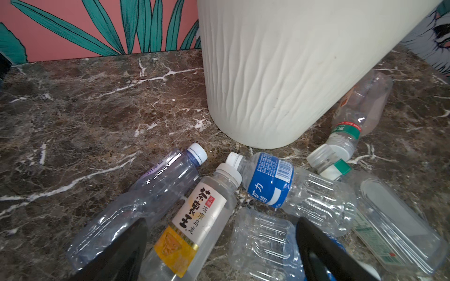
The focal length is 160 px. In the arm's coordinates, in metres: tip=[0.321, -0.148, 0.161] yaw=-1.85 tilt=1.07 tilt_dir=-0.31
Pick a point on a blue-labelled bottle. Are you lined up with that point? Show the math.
Blue-labelled bottle: pixel (292, 187)
Going straight down, the gripper lands at: (213, 238)
Error right in the image ≈ 0.095 m
Error up in the image ≈ 0.048 m
Image right, in the arm's axes = (cos(yaw), sin(yaw)) = (cos(-1.85), sin(-1.85)) = (-0.276, -0.961)
Image up, in the arm's axes = (-sin(yaw), cos(yaw)) = (0.961, -0.276)
Move = error right × image right + error up × image up = 0.095 × (-0.276, -0.961) + 0.048 × (0.961, -0.276) = (0.020, -0.105) m
Goal = tip + move = (0.321, -0.148) + (0.020, -0.105) = (0.341, -0.253) m
Distance to move = √(0.020² + (-0.105)²) = 0.107 m
Lined up (within 0.02 m)? 0.107 ≥ 0.02, so no
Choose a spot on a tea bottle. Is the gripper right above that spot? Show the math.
Tea bottle: pixel (197, 219)
Going straight down, the gripper lands at: (213, 238)
Error right in the image ≈ -0.018 m
Error up in the image ≈ 0.017 m
Image right, in the arm's axes = (cos(yaw), sin(yaw)) = (cos(-1.85), sin(-1.85)) = (-0.276, -0.961)
Image up, in the arm's axes = (-sin(yaw), cos(yaw)) = (0.961, -0.276)
Move = error right × image right + error up × image up = -0.018 × (-0.276, -0.961) + 0.017 × (0.961, -0.276) = (0.021, 0.013) m
Goal = tip + move = (0.321, -0.148) + (0.021, 0.013) = (0.342, -0.135) m
Distance to move = √(0.021² + 0.013²) = 0.025 m
Lined up (within 0.02 m)? 0.025 ≥ 0.02, so no
